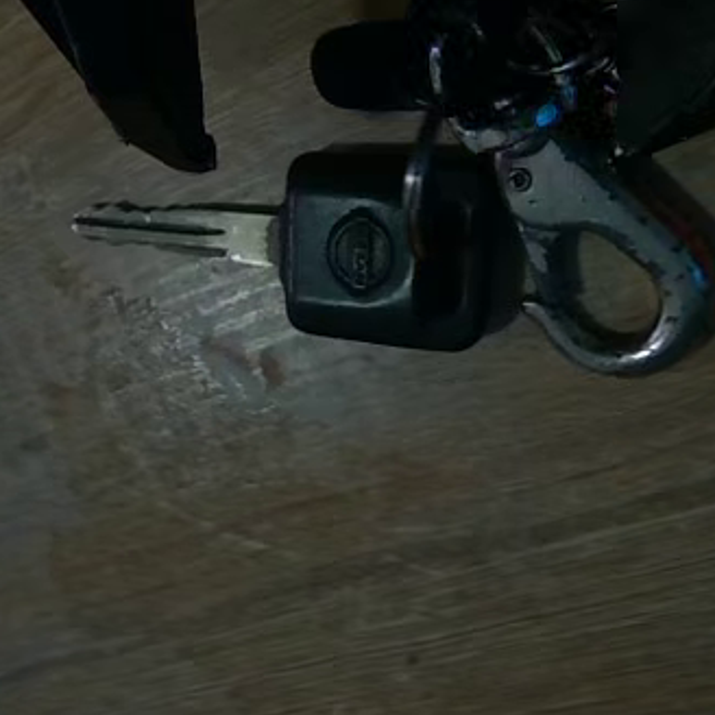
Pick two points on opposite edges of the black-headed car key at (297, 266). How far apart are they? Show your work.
Physical size ≈ 2.5 cm
Endpoints: (297, 160), (297, 328)
Apparent size = 328 - 160 = 168 px
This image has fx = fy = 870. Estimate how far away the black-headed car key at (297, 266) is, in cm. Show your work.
Distance = focal length · physical size / apparent size = 870 · 2.5 / 168 = 12.9 cm
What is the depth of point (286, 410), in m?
0.15
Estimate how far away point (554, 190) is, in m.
0.12
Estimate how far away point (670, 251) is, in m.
0.12
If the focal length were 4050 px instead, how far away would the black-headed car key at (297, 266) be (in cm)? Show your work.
Distance = focal length · physical size / apparent size = 4050 · 2.5 / 168 = 60.3 cm
